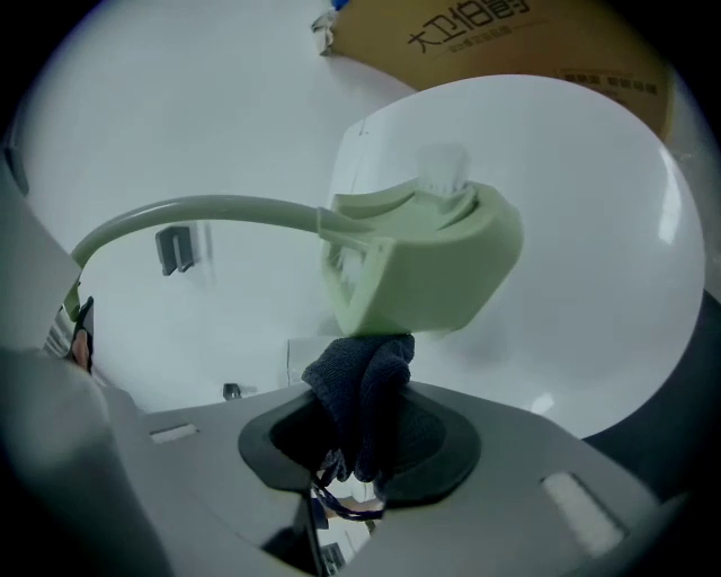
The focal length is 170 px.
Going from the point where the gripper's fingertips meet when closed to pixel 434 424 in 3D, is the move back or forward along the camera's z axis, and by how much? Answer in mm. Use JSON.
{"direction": "back", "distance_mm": 50}

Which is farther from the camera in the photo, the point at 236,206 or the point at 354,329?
the point at 354,329

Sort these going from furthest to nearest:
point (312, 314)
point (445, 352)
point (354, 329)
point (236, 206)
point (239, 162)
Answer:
point (312, 314)
point (239, 162)
point (445, 352)
point (354, 329)
point (236, 206)

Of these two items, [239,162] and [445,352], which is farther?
[239,162]

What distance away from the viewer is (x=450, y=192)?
0.083 metres

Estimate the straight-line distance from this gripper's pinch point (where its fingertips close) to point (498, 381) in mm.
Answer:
128

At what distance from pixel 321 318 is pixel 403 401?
0.930 metres

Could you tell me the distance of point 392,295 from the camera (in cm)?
9.1

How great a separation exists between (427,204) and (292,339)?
2.610 feet

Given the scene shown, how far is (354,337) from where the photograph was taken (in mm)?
103

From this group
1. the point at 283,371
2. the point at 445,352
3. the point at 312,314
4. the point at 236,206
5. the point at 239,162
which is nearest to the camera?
the point at 236,206

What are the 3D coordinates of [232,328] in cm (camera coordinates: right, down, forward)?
(-69.6, 19.3, 78.8)

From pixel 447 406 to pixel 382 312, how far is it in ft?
0.189

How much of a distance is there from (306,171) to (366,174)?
1.206 feet

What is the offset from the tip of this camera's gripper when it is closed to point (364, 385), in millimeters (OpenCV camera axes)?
(9, -5, -25)

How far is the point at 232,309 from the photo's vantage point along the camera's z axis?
72.8 centimetres

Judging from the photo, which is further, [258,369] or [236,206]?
[258,369]

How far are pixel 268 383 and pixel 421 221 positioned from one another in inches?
60.74

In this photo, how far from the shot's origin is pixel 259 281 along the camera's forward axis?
0.705m

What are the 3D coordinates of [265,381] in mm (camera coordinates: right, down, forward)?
(-747, 695, 1145)

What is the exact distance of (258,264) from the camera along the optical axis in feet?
2.166

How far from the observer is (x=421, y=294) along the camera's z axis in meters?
0.098

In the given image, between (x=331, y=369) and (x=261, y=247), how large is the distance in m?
0.705

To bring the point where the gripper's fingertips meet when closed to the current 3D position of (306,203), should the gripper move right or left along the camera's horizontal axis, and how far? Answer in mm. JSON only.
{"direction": "left", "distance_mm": 199}

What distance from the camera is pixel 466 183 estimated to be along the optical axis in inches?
3.12

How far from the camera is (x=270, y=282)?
0.730 m

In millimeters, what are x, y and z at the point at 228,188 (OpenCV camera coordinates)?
(-466, -369, 451)
